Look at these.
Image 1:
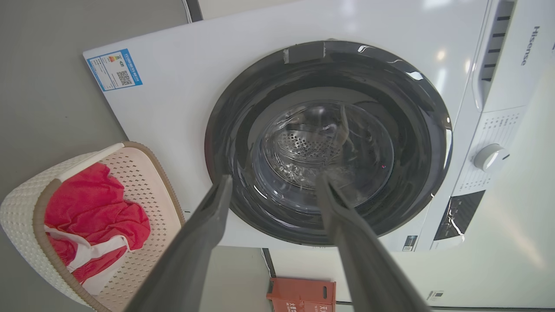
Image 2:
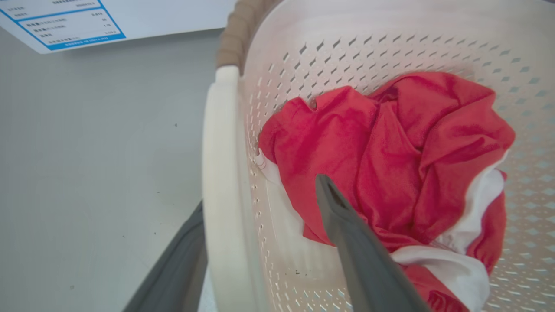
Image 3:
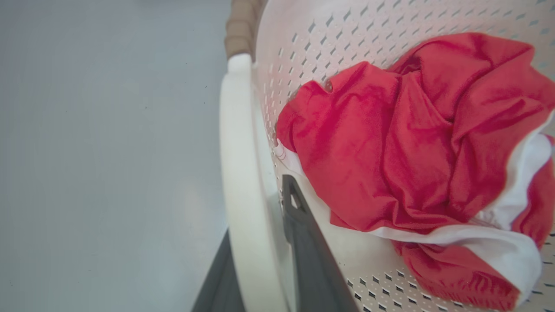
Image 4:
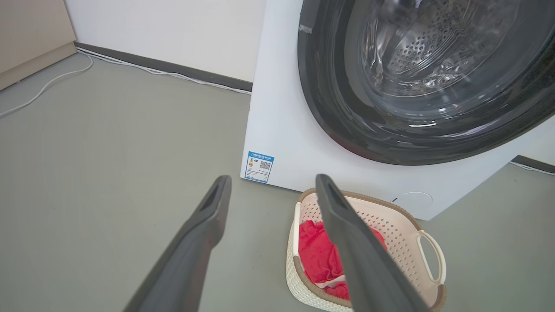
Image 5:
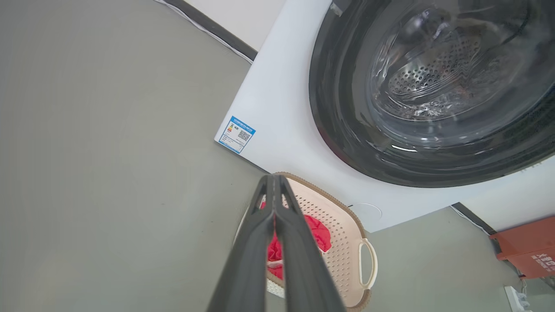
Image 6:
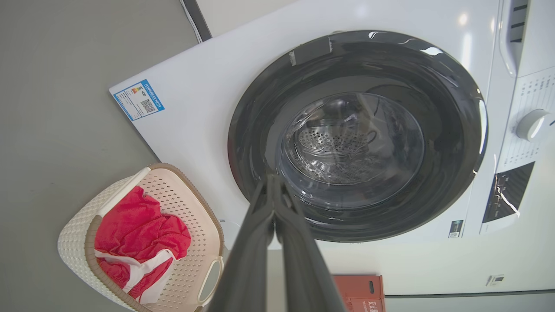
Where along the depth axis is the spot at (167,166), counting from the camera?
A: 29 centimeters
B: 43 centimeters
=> B
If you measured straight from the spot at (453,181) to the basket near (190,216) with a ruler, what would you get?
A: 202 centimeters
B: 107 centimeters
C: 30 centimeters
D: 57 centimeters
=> D
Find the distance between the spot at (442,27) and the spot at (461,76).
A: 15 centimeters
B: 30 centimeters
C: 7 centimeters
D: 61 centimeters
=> C
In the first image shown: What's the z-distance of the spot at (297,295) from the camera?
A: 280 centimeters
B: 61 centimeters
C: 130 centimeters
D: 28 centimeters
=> C
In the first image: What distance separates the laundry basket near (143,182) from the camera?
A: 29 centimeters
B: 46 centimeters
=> B
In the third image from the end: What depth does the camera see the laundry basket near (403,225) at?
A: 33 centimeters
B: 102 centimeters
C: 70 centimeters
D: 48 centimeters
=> D
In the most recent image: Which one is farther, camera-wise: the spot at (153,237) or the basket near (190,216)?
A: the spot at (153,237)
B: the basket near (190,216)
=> B
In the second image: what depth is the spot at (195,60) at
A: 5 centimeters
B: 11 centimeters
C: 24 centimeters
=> C
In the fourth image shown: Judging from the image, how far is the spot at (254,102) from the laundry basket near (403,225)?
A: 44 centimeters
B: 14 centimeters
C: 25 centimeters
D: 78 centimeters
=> A
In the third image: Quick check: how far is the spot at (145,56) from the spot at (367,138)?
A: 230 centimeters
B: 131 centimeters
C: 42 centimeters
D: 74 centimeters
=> C
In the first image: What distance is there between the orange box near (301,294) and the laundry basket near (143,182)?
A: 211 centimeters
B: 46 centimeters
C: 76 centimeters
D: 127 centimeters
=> D
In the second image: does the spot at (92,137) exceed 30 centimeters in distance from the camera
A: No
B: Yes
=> A
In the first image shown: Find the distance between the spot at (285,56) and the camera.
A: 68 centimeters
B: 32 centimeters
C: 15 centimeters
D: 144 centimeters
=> B
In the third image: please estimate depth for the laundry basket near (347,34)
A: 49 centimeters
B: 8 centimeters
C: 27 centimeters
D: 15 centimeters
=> D
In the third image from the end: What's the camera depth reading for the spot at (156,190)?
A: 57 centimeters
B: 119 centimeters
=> A
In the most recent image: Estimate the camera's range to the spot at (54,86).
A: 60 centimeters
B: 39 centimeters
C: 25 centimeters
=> B
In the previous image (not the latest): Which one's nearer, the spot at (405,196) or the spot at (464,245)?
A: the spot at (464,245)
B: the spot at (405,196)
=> B
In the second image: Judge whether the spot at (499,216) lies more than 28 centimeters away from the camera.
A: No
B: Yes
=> A
